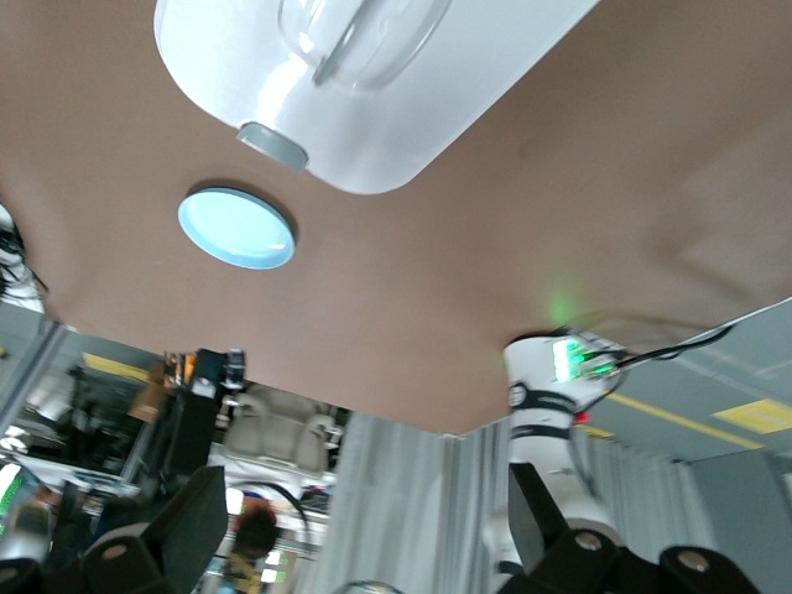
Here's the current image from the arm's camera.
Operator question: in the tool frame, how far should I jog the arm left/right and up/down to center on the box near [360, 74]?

Left 16 millimeters; up 207 millimeters

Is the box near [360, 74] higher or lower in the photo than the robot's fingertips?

Higher

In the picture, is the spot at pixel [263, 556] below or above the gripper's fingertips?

Below

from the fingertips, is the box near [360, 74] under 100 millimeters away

No

